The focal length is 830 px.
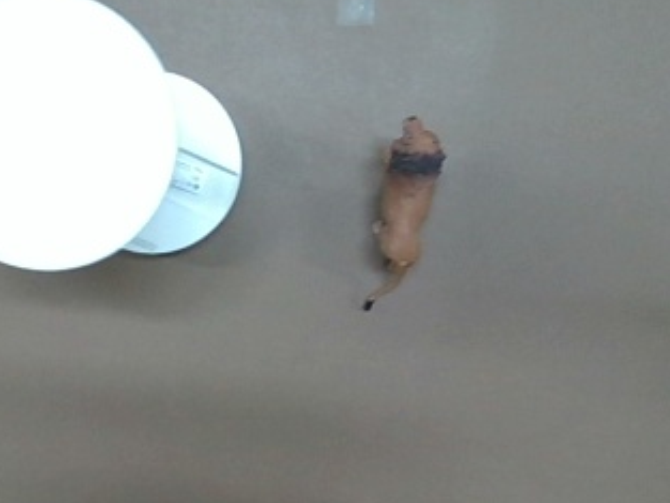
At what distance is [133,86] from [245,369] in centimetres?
28.5

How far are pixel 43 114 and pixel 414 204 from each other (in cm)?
26.4

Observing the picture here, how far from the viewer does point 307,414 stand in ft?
1.956

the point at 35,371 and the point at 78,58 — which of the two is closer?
the point at 78,58

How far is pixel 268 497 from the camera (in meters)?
0.598

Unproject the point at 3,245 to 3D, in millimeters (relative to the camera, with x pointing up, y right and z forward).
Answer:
(3, -144, 348)

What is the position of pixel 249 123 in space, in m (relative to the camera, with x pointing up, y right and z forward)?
(0.087, -0.060, 0.578)

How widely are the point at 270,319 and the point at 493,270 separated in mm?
160

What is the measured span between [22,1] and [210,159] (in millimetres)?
212

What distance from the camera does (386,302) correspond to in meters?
0.597

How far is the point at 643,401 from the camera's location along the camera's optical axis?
0.622m

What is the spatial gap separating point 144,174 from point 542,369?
1.202ft

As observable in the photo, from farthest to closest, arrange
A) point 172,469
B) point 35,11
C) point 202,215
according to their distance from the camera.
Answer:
point 172,469 > point 202,215 > point 35,11

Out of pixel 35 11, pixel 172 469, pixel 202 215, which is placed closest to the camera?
pixel 35 11

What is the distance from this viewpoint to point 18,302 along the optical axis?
0.568m

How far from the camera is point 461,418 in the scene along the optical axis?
0.609m

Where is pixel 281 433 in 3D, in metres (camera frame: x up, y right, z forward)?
(-0.132, -0.039, 0.595)

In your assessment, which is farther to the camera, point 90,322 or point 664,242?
point 664,242

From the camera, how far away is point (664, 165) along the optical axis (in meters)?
0.610

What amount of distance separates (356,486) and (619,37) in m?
0.358

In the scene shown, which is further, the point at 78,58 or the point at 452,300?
the point at 452,300

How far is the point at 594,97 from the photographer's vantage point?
0.602 metres

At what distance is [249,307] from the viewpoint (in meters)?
0.587
